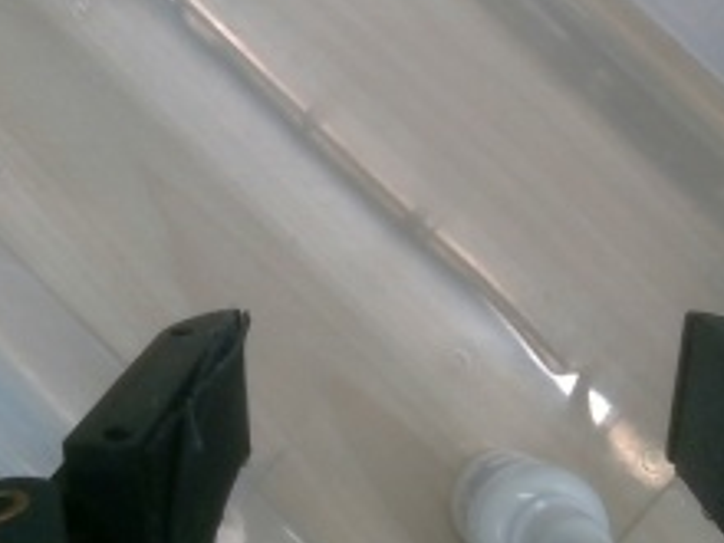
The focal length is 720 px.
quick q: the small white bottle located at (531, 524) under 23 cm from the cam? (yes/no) Yes.
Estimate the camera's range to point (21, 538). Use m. 0.062 m.
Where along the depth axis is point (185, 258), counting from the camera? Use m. 0.221 m.
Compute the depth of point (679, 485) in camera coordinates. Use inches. 8.4 in.
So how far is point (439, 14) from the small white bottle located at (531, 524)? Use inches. 6.4 in.
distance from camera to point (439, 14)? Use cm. 23.4 cm.
